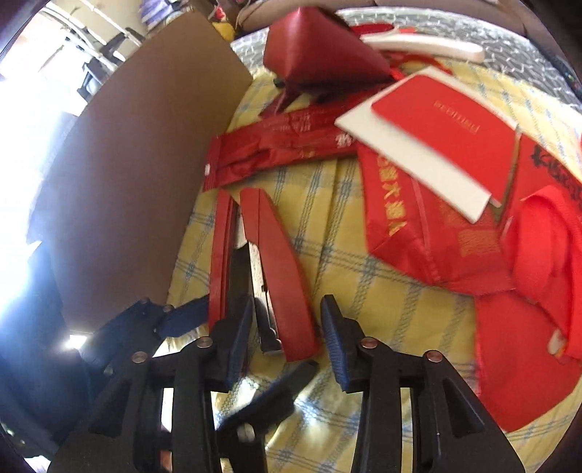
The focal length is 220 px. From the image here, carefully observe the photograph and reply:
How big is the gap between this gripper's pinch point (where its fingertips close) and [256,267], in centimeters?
2.8

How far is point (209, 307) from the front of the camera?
5.32 inches

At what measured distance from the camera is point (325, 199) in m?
0.148

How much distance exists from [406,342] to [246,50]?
51.2cm

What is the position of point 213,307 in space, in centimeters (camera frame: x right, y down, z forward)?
(-4.6, 4.3, 13.3)

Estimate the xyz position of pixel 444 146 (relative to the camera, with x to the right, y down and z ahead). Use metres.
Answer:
(0.099, -0.058, 0.105)

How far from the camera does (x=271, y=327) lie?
0.120m

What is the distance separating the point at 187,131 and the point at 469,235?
0.813 ft

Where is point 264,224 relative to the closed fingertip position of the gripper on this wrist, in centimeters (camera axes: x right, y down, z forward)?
(-1.4, -4.6, 1.2)

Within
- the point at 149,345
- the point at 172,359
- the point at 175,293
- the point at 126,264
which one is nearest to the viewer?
the point at 172,359

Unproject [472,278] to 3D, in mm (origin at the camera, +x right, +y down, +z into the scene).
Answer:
(96, 20, 84)

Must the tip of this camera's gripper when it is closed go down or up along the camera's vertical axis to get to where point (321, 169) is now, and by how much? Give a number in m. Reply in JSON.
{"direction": "up", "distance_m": 0.088}

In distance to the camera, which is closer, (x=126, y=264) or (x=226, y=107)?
(x=126, y=264)

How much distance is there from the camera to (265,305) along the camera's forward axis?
0.126m

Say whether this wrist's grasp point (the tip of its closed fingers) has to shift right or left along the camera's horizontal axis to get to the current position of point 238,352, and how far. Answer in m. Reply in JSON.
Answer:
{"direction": "left", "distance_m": 0.020}

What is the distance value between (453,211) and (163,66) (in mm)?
261

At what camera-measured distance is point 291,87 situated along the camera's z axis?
149 mm

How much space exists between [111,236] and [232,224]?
0.105m

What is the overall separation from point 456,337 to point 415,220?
0.235 ft

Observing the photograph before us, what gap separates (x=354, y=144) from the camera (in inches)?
5.53

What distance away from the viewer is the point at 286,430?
109 millimetres

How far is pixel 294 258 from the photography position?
0.426 feet

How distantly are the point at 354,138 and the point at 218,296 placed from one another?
140 millimetres

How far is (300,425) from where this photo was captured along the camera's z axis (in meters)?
0.108

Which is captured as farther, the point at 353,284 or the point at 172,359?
the point at 353,284

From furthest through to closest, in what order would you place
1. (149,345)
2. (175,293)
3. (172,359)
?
(175,293)
(149,345)
(172,359)
